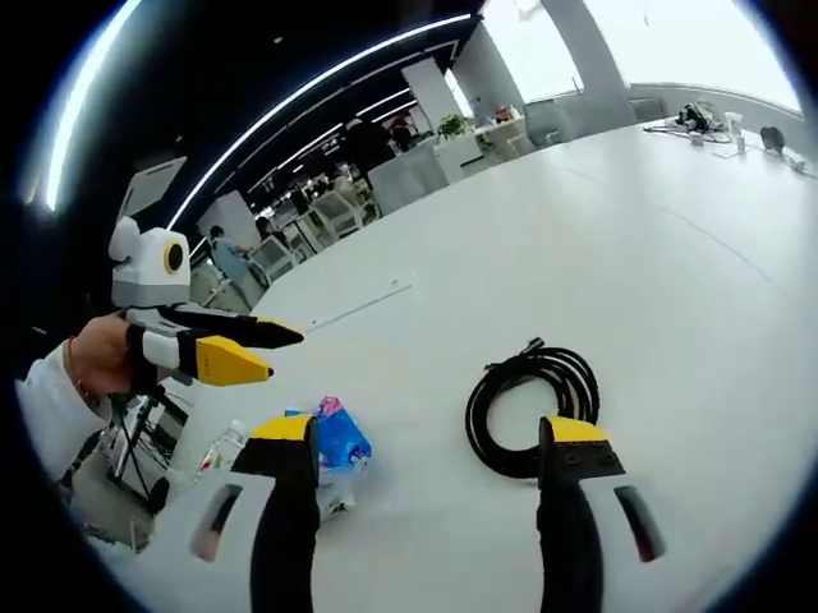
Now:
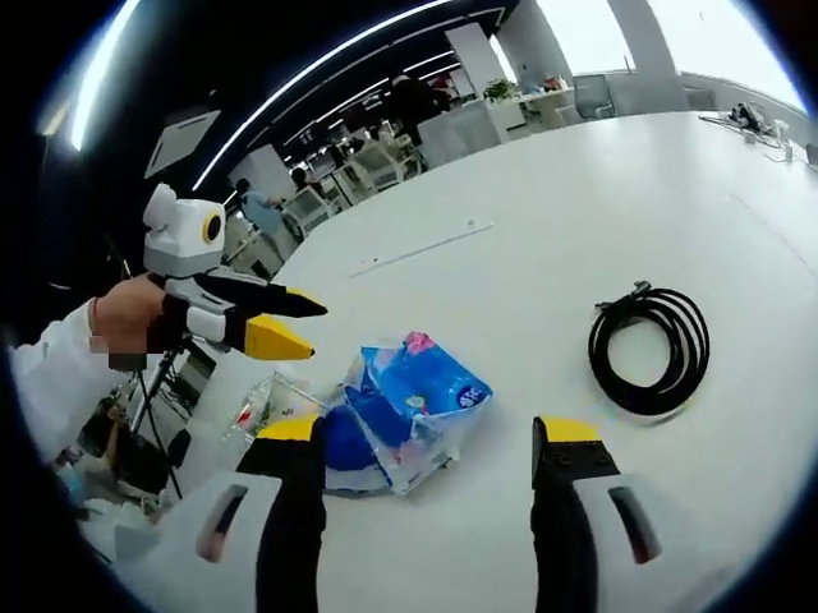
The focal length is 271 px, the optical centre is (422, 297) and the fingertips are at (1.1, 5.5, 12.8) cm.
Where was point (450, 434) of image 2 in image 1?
[337, 484]
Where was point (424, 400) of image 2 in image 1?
[324, 455]
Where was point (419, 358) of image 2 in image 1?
[330, 419]
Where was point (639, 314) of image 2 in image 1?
[530, 373]
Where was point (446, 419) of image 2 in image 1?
[336, 472]
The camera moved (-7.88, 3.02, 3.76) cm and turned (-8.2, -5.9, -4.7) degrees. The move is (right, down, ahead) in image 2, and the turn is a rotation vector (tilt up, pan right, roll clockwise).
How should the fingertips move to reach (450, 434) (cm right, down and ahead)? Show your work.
Same point in image 1: (337, 484)
Lens distortion: too large to triangulate
Depth by eye: about 16.0 cm
Right of the camera: about 1.8 cm
Down from the camera: about 8.9 cm
From the fingertips = (right, down, depth) - fingertips = (1.8, 8.9, 16.0) - (1.1, 5.5, 12.8) = (0.7, 3.4, 3.2) cm
Between the fingers? no
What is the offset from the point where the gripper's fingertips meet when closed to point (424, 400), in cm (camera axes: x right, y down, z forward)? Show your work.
Same point in image 1: (324, 455)
Lens distortion: too large to triangulate
Depth by eye: about 19.9 cm
Right of the camera: about 0.2 cm
Down from the camera: about 8.0 cm
From the fingertips = (right, down, depth) - fingertips = (0.2, 8.0, 19.9) - (1.1, 5.5, 12.8) = (-0.9, 2.5, 7.1) cm
Between the fingers? no
